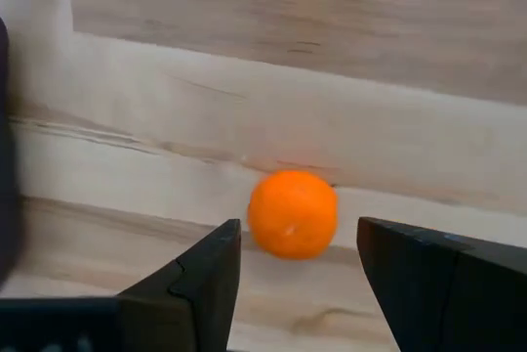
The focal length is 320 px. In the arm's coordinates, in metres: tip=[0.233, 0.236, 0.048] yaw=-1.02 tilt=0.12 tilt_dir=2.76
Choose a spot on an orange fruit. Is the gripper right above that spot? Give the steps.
Orange fruit: at (293, 212)
Spot straight below the gripper: (303, 176)
Offset right in the image ≈ -0.003 m
Offset up in the image ≈ -0.013 m
Image right, in the arm's axes = (cos(yaw), sin(yaw)) = (cos(-1.02), sin(-1.02)) = (0.523, -0.852)
Image up, in the arm's axes = (-sin(yaw), cos(yaw)) = (0.852, 0.523)
Move = offset right · image right + offset up · image up = -0.003 · (0.523, -0.852) + (-0.013) · (0.852, 0.523) = (-0.013, -0.004) m
Goal = tip + move = (0.233, 0.236) + (-0.013, -0.004) = (0.220, 0.232) m
Distance to move = √((-0.013)² + (-0.004)²) = 0.014 m
Lined up (within 0.02 m)? 0.014 < 0.02, so yes
